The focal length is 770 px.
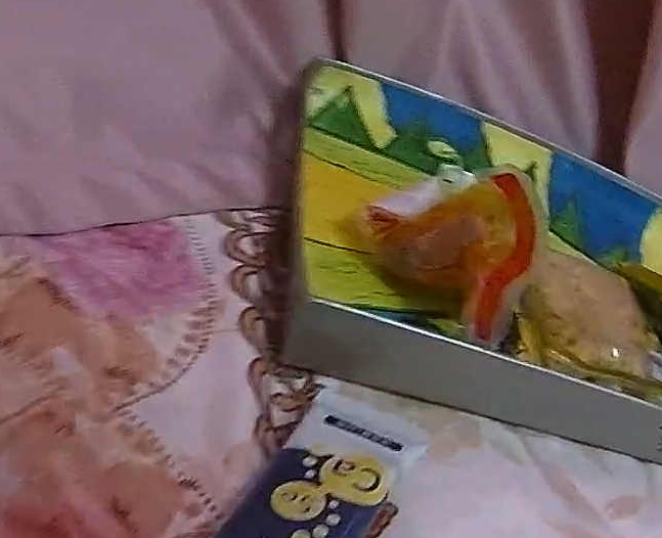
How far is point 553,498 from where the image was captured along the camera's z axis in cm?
29.4

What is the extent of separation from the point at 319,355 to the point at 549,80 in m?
0.337

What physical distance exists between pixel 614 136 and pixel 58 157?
40.3 centimetres

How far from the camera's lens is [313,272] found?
349mm

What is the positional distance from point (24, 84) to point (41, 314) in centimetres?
16.8

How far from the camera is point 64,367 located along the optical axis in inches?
9.57

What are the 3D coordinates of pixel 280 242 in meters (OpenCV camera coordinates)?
(-0.023, -0.012, 0.348)

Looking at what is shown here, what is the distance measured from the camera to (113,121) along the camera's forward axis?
38.2cm

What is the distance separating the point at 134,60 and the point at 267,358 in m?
0.207

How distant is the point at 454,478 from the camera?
28.5 cm

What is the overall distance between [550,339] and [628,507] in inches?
3.59

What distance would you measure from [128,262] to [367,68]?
254 mm

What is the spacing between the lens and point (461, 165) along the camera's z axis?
0.497 meters

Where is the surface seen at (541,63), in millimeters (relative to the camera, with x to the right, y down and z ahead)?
(153, -154, 526)

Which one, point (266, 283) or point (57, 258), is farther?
point (266, 283)

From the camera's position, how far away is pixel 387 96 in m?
0.492

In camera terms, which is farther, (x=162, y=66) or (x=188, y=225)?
(x=162, y=66)

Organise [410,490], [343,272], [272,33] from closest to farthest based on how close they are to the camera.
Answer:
1. [410,490]
2. [343,272]
3. [272,33]

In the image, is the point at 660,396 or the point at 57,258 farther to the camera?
the point at 660,396

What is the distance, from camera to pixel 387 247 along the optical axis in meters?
0.353

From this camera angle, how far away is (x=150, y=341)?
276 mm

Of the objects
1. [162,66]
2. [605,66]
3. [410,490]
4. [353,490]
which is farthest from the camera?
[605,66]

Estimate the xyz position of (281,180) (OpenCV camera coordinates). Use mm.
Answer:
(-25, -46, 394)
